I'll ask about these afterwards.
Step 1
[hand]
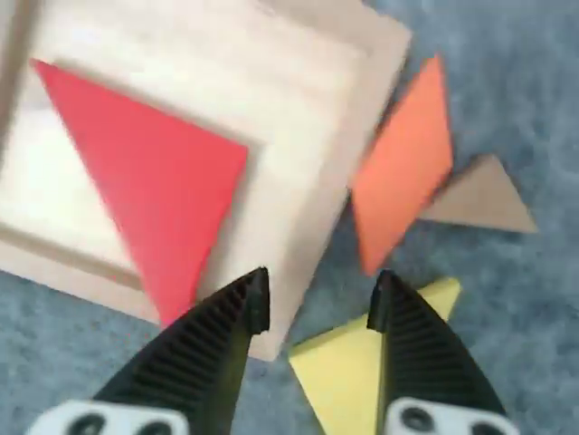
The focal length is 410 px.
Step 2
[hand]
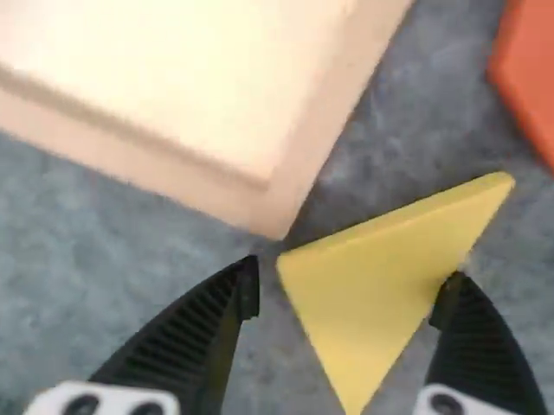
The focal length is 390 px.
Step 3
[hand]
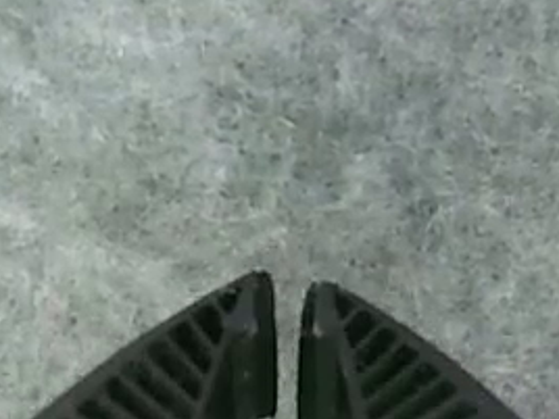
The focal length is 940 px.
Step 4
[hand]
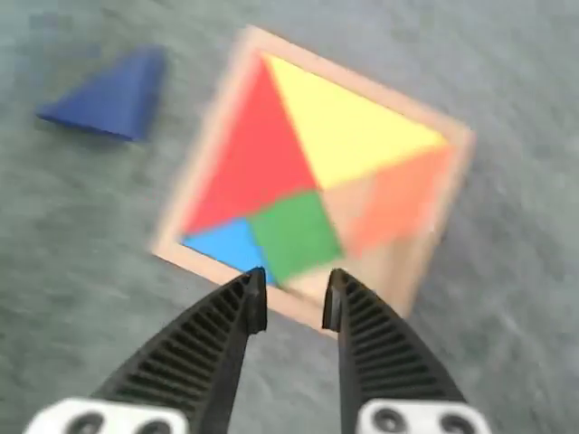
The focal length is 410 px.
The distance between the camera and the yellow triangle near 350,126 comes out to 20 centimetres.
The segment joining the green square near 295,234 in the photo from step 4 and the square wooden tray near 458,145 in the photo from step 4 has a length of 9 centimetres.
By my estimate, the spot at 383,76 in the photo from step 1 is 13 centimetres from the camera.
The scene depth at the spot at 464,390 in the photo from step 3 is 11 centimetres.
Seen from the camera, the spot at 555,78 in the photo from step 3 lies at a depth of 16 centimetres.
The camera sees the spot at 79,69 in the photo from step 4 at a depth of 20 centimetres.
